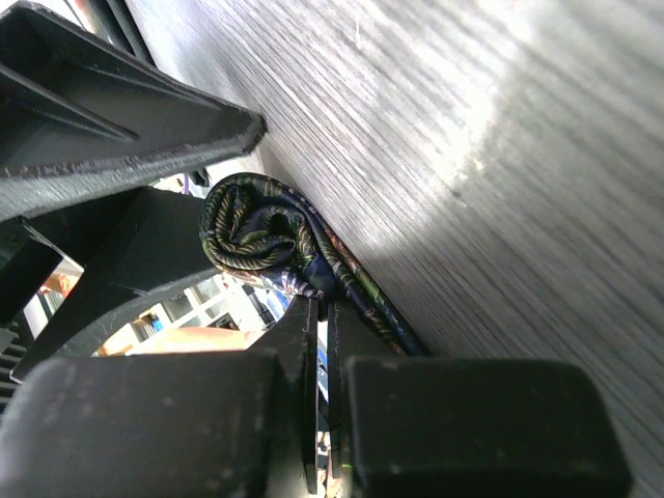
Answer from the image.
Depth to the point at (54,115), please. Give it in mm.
121 mm
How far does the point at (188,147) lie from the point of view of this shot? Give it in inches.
4.6 in
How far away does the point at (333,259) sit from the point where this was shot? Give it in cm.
12.4 cm
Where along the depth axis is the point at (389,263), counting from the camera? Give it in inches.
4.0 in
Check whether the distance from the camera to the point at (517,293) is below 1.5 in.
no
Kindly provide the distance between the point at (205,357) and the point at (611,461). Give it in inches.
1.4 in
